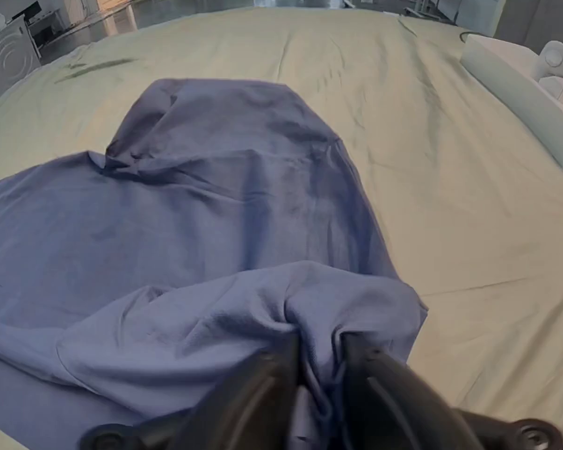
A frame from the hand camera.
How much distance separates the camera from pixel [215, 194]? 8.4in.
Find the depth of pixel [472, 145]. 9.3in.
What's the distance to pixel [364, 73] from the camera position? 12.5in.
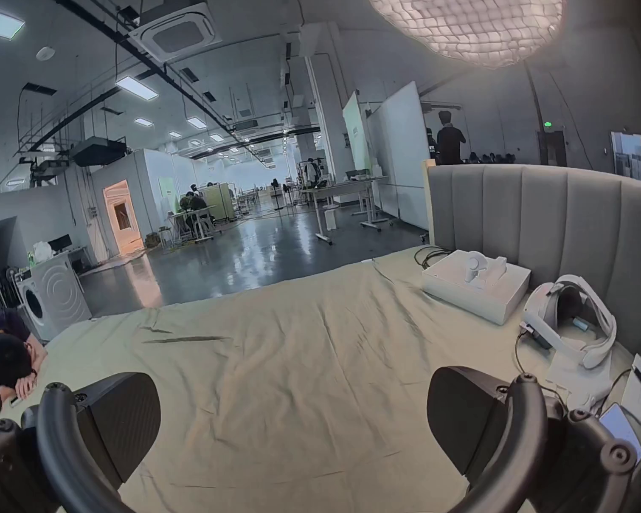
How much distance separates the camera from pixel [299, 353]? 21.4in.
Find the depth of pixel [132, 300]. 98.2in.
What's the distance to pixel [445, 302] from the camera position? 24.7in.
